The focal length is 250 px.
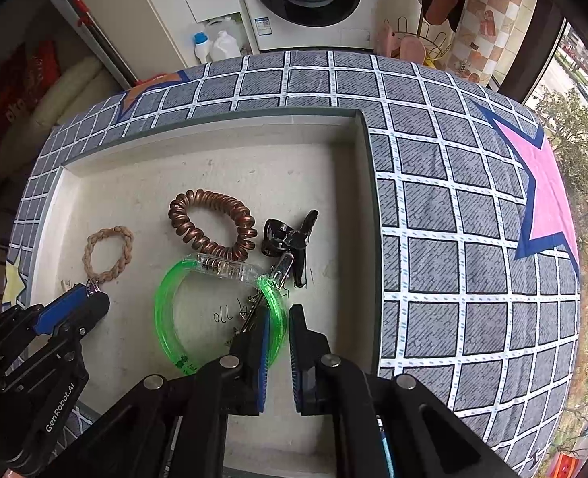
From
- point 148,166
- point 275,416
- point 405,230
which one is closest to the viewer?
point 275,416

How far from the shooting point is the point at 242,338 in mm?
90

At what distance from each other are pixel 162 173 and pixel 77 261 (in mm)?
118

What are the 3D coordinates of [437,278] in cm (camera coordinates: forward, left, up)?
(13.3, -8.9, -2.3)

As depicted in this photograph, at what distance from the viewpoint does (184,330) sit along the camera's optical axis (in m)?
0.134

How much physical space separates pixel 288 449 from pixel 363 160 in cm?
17.7

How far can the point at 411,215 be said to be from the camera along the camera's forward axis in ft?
0.479

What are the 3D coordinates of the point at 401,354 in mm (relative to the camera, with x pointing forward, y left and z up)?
(122, -63, -65)

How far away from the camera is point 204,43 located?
2.669 ft

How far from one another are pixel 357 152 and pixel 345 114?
2.7 cm

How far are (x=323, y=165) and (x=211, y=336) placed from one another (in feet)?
0.421

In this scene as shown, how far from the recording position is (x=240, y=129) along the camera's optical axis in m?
0.153

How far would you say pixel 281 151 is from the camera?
0.165m

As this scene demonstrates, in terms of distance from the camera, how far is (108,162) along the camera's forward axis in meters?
0.173

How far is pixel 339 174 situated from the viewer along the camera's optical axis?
0.510 feet

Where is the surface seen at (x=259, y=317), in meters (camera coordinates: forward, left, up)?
(0.106, 0.015, -0.035)

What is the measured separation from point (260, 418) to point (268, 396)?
0.66 inches

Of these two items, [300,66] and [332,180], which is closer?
[332,180]

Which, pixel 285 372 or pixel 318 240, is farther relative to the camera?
pixel 318 240

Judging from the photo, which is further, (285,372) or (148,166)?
(148,166)

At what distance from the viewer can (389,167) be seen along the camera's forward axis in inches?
6.14

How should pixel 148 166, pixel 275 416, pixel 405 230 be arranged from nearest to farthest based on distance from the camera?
1. pixel 275 416
2. pixel 405 230
3. pixel 148 166

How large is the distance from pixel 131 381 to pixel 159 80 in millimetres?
308
